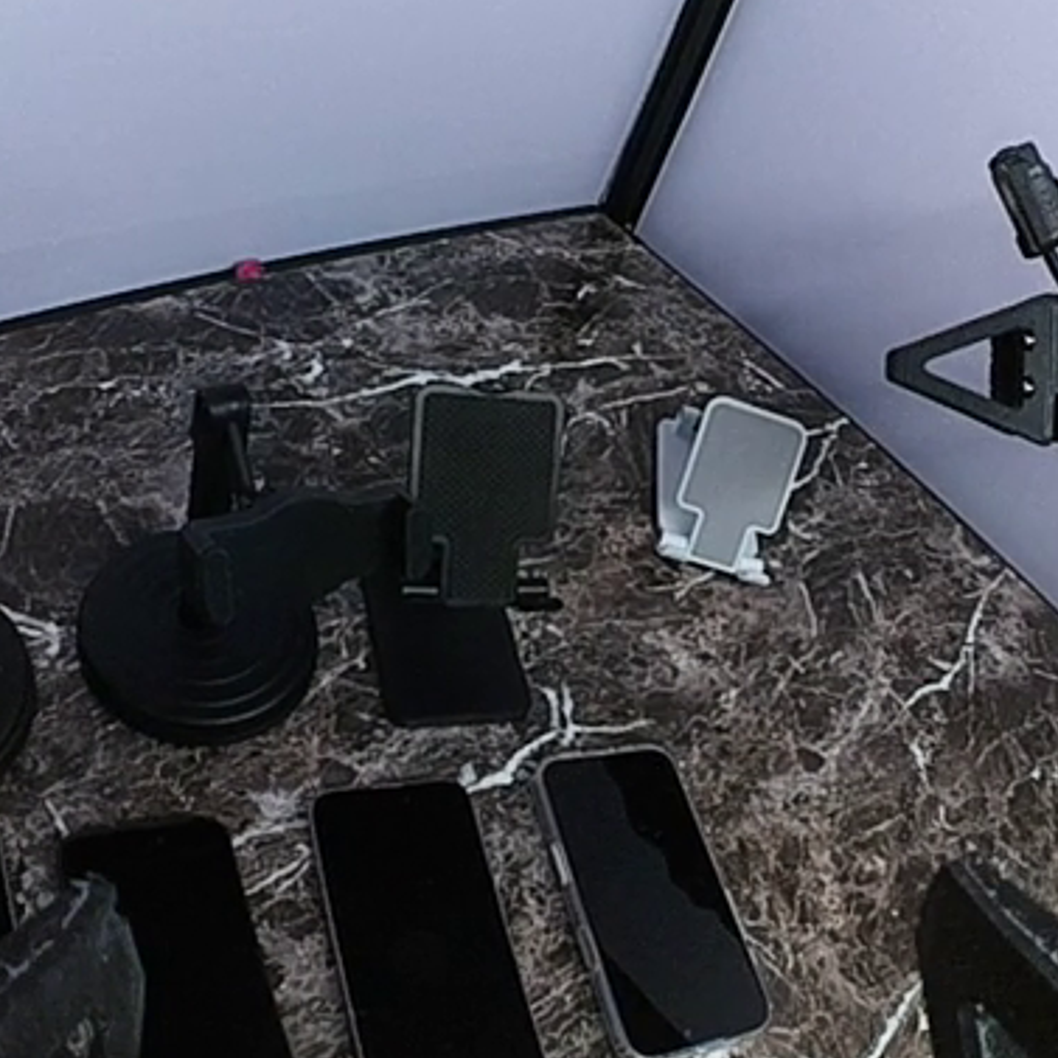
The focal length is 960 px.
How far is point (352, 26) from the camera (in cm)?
59.0
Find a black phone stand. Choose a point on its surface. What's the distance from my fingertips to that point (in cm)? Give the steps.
Where the fingertips would meet: pixel (535, 942), depth: about 9.2 cm
Black phone stand: pixel (470, 526), depth: about 41.2 cm
Forward = object depth - fingertip depth = 41.2 - 9.2 = 32.0 cm
Right of the fingertips: about -2.0 cm
Down from the fingertips: about -1.4 cm
Total distance = sqrt(forward^2 + right^2 + down^2) = sqrt(32.0^2 + (-2.0)^2 + (-1.4)^2) = 32.1 cm
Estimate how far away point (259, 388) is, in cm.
55.6
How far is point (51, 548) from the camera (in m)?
0.430
